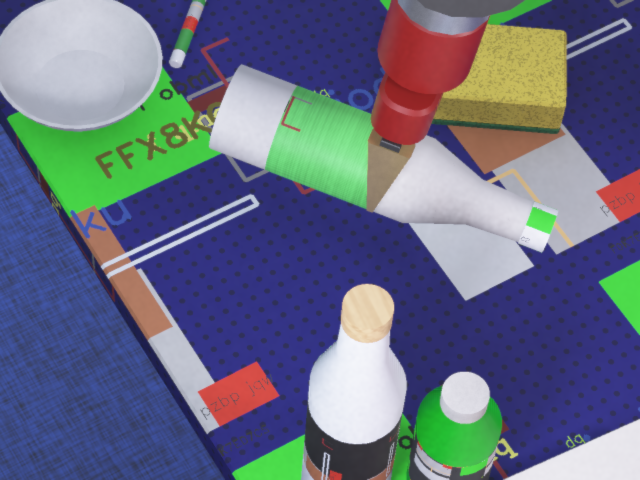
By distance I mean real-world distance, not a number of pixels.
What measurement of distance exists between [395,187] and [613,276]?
22.6 cm

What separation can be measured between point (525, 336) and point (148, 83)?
0.34 m

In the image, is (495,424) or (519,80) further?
(519,80)

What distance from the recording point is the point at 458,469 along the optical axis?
4.286ft

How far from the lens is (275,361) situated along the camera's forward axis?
1422 millimetres

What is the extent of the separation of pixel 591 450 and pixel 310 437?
0.19 metres

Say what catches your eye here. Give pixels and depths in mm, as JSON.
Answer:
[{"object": "sponge", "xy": [511, 83], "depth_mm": 1516}, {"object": "bowl", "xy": [78, 63], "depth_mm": 1548}]

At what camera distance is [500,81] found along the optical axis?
4.975 feet

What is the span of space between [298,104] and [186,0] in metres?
0.29

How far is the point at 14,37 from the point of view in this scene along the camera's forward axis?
1530 mm

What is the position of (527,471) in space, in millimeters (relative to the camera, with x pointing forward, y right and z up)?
(1339, 136, -152)

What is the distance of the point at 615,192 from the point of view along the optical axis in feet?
4.96

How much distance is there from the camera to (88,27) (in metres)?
1.55

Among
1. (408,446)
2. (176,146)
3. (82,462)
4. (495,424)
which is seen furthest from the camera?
(82,462)

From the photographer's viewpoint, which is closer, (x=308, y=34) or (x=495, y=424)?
(x=495, y=424)

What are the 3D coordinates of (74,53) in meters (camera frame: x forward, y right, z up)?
(1.553, -0.187, 0.142)

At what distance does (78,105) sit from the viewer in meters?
1.53

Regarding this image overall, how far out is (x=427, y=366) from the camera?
1.43 meters
